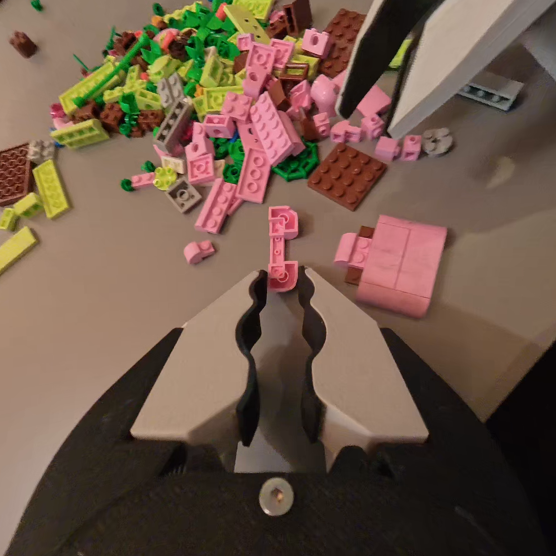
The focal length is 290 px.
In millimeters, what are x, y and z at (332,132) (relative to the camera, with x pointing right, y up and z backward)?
(31, 82, -174)

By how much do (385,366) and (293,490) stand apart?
0.04 metres

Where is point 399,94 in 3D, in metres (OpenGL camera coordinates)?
(0.039, 0.058, -0.097)

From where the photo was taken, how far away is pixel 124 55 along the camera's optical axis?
0.23m

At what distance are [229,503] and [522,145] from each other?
205mm

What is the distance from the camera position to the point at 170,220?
0.614 feet

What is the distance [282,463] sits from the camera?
0.13m

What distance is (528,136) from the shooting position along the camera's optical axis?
0.16m

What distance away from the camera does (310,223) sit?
0.17 m

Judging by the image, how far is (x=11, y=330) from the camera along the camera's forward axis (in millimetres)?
185

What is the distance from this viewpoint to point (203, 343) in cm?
8.7

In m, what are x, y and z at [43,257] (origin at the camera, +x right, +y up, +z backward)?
(-0.157, 0.012, -0.198)

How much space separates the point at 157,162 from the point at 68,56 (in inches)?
5.91

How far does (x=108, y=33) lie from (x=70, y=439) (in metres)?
0.32

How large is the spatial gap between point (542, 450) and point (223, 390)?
13.0 centimetres

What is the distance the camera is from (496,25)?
0.260 feet

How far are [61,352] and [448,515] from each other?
0.667 ft

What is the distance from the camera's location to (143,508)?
0.05m

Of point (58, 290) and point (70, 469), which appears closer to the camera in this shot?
point (70, 469)

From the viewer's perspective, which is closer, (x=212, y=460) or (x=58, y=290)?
(x=212, y=460)
